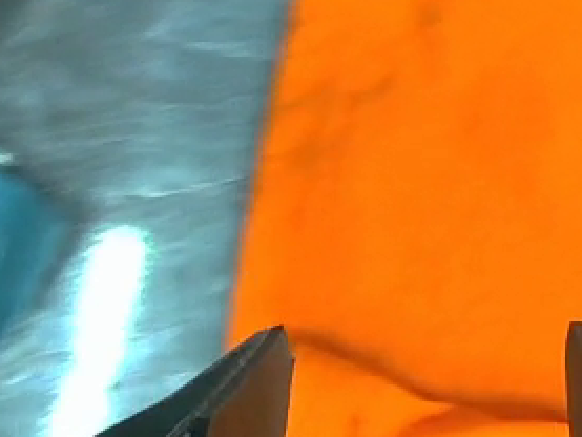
From where the picture was taken, the spot at (106, 116) is about 25.9 centimetres away.
A straight line from the spot at (267, 95) to the spot at (179, 26) would be 3.3 centimetres long.
The range from the camera to the spot at (267, 95) is 26.1 centimetres.
The depth of the spot at (398, 80) is 26.2 centimetres.
Seen from the camera, the spot at (179, 26) lies at a depth of 25.9 centimetres.
Straight-line distance, the spot at (398, 80) to the spot at (465, 255): 6.0 centimetres.
From where the picture was taken, the spot at (333, 87) is about 26.1 centimetres away.
